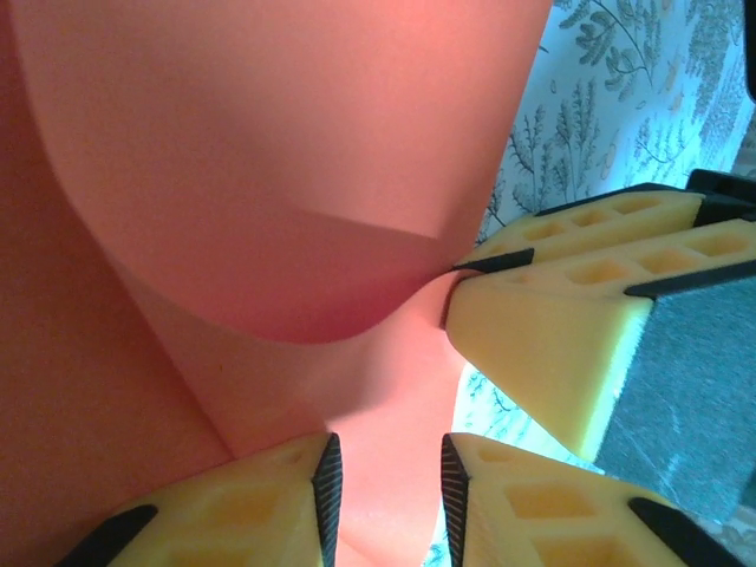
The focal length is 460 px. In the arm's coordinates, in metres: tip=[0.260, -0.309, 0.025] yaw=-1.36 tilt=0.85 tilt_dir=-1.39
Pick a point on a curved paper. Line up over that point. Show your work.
Curved paper: at (272, 178)
Where the gripper would land: (351, 426)
Error right in the picture ≈ -0.012 m
Error up in the picture ≈ 0.057 m
Picture right, in the arm's axes = (cos(yaw), sin(yaw)) = (cos(-1.36), sin(-1.36)) = (0.209, -0.978)
Picture up, in the arm's axes = (-sin(yaw), cos(yaw)) = (0.978, 0.209)
Move = error right × picture right + error up × picture up = -0.012 × (0.209, -0.978) + 0.057 × (0.978, 0.209) = (0.053, 0.024) m
Target = tip + move = (0.260, -0.309) + (0.053, 0.024) = (0.313, -0.285) m
Distance to move = √(0.053² + 0.024²) = 0.058 m
Lined up before moving (within 0.02 m)? 0.058 ≥ 0.02, so no
